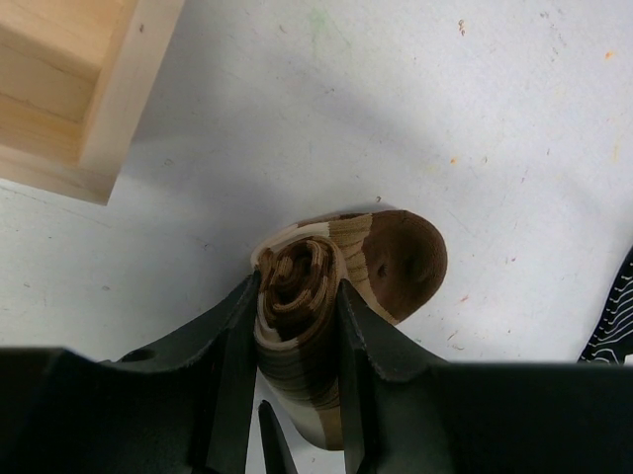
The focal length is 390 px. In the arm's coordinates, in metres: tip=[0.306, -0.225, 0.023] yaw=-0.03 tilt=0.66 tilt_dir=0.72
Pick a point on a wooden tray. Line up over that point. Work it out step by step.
Wooden tray: pixel (80, 59)
Where the gripper would land: (299, 285)
Gap right in the image ≈ -0.056 m
Gap up in the image ≈ 0.079 m
Image right, in the arm's axes = (cos(yaw), sin(yaw)) = (cos(-0.03), sin(-0.03)) = (1.000, -0.030)
Image up, in the arm's axes = (-sin(yaw), cos(yaw)) = (0.030, 1.000)
Move = gap right * image right + gap up * image up = -0.056 * (1.000, -0.030) + 0.079 * (0.030, 1.000) = (-0.054, 0.081) m
Goal = tip + move = (0.306, -0.225) + (-0.054, 0.081) = (0.252, -0.144) m
Length of the move = sqrt((-0.054)^2 + 0.081^2) = 0.097 m
Lined up to begin with (within 0.02 m)? 0.097 >= 0.02, so no
